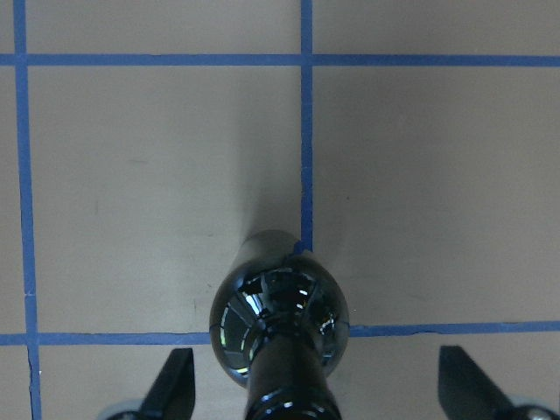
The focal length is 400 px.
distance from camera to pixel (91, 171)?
34.4 cm
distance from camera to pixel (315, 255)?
35.6 cm
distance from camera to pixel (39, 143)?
34.1 cm
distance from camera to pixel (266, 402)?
11.4 cm
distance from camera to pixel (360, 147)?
35.3 cm
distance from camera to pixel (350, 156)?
35.4 cm
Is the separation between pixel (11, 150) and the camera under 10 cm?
No
